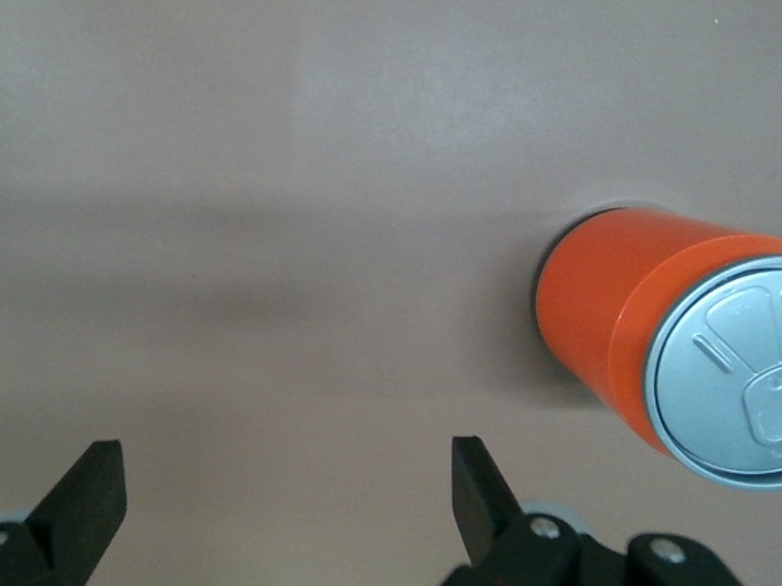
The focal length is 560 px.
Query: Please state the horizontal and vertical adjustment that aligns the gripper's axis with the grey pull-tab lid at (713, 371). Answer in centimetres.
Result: 27.2 centimetres right, then 4.9 centimetres down
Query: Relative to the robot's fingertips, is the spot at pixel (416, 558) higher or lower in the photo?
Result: lower
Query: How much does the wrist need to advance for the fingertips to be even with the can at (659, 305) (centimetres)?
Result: 21.0 centimetres
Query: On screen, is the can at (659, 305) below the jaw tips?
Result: no
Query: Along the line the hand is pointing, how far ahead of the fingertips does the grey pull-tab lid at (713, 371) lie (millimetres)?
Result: 197 millimetres
